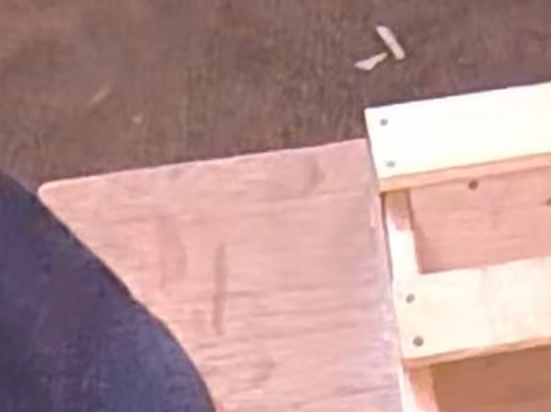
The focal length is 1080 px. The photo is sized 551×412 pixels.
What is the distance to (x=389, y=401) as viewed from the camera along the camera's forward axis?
0.58 metres

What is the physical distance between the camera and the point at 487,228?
2.007 ft

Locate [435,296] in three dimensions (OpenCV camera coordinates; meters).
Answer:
(0.074, 0.042, 0.501)

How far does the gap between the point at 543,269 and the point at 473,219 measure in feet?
0.39

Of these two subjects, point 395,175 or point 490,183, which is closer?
point 395,175

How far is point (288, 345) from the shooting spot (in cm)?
59.7

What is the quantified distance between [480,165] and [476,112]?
27 mm

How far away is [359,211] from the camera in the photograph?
0.62 meters

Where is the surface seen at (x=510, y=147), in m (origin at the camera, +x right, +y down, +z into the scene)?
(0.116, -0.029, 0.527)

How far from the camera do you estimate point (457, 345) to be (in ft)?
1.61

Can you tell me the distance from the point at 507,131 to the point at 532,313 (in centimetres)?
9.5

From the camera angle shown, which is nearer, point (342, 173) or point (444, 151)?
point (444, 151)

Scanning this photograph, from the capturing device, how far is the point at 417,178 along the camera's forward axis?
0.53 metres

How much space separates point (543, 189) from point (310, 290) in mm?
145

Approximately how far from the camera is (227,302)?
0.61m

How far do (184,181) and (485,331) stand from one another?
22.3cm

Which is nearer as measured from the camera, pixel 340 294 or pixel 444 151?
pixel 444 151

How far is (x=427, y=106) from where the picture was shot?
21.31 inches

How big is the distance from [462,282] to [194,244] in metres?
0.18

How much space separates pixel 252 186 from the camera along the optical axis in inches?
25.00

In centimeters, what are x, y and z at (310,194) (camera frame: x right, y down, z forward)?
(2.1, -0.7, 62.7)
